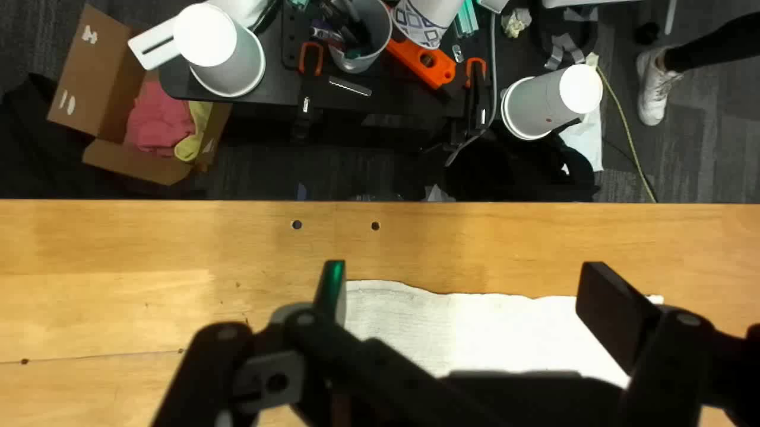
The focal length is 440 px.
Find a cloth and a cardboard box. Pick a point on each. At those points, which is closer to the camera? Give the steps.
Cloth: at (159, 123), depth ≈ 117.4 cm
Cardboard box: at (104, 76), depth ≈ 99.1 cm
Comparison: 99.1 < 117.4
Closer to the camera: cardboard box
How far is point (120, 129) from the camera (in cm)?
112.7
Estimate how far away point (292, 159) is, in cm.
133.6
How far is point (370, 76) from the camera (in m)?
0.58
